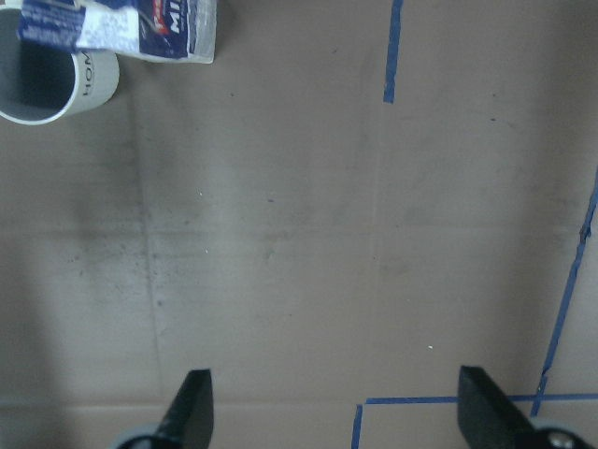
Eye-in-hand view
Q: Could you work out the distance between the spot at pixel (528, 267) and the spot at pixel (504, 74) (mm)? Format: JSON
A: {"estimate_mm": 217}
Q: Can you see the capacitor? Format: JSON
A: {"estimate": false}
